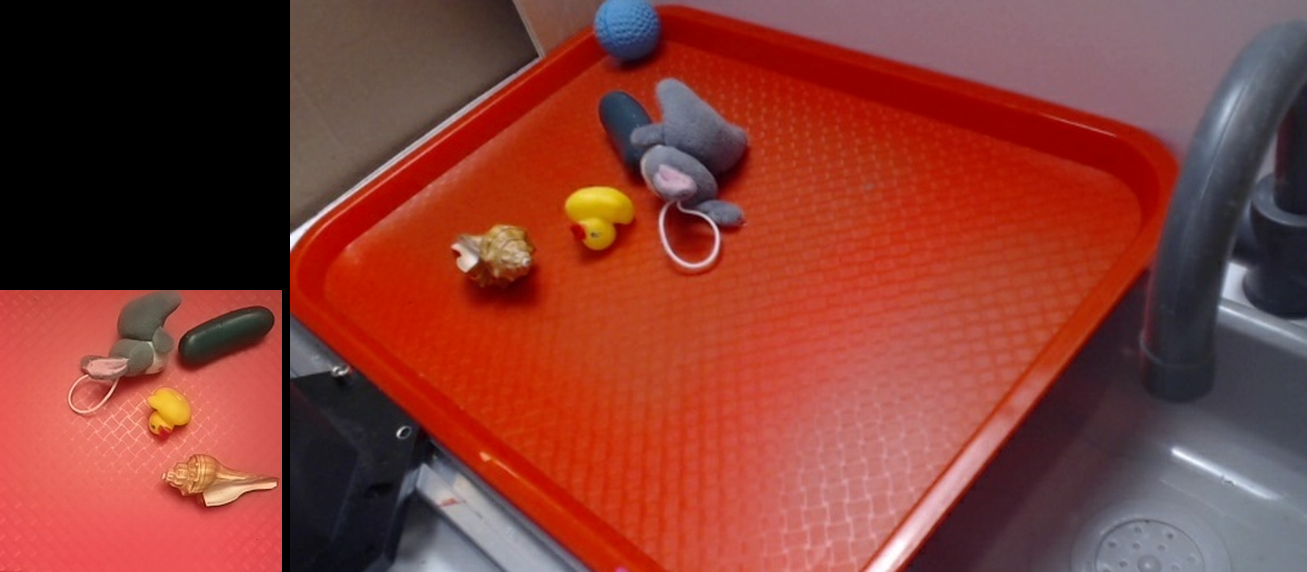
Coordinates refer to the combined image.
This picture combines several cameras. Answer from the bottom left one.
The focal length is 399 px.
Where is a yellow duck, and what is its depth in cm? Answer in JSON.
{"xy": [168, 409], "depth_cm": 29.6}
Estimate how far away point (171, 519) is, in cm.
30.9
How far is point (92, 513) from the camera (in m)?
0.31
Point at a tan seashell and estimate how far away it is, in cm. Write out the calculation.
Pixel: (213, 479)
Opposite edges: (211, 506), (225, 467)
Span in pixels = √((225 − 211)² + (506 − 467)²) = 41 px
Actual span ≈ 3.0 cm
Distance = focal length × actual span / span in pixels = 399 × 3.0 / 41 = 29.2 cm
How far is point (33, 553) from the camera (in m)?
0.31
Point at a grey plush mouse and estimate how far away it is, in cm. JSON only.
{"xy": [136, 343], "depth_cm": 29.1}
